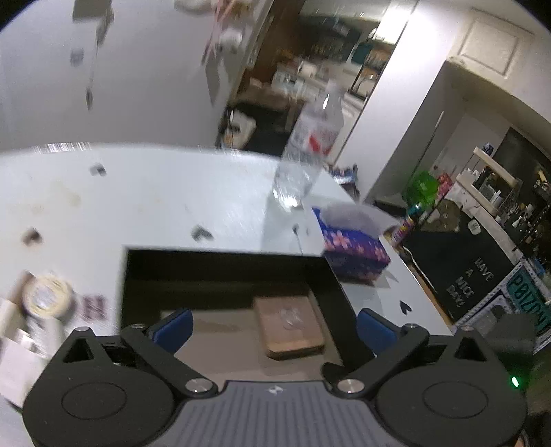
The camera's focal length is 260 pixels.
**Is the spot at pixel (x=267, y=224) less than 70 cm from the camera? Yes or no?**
Yes.

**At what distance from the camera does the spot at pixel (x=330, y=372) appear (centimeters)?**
23.8 cm.

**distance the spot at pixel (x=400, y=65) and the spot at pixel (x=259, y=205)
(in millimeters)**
1633 mm.

